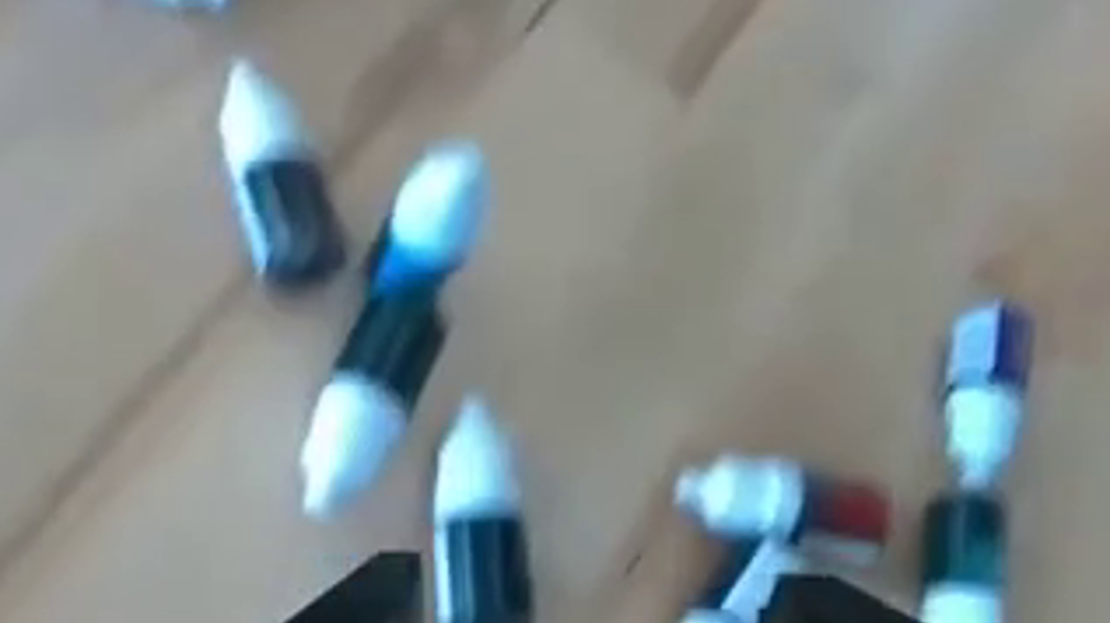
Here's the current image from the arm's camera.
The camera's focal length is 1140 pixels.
Edge to edge, how wide is the small dark food coloring bottle located at (285, 208) (centimetres)? Digits only. 1.6
Estimate, in the real 3D scene, the distance from the small dark food coloring bottle located at (285, 208) to the white cap located at (477, 484). Answer in centimetres. Digits only. 6.2
Estimate the distance from the camera to the white cap located at (477, 484). Answer in centimetres. Digits only. 20.5
Estimate how far from the lens the small dark food coloring bottle located at (285, 208) is. Answer in centimetres. Digits only. 20.8
